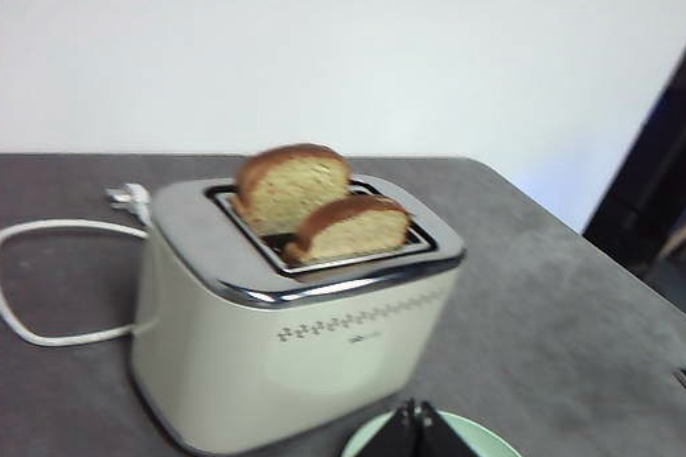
Robot, how far forward along the gripper's axis is the toaster at <257, 346> from your fingertips? Use millimetres. A rough figure will do.
256
Does the bread at <287, 181> lie closer than 300 millimeters to the tips of the claw?
no
Left/right offset of the toaster at <257, 346> with respect to the end effector? Use millimetres. A rough figure will do.
108 to the left
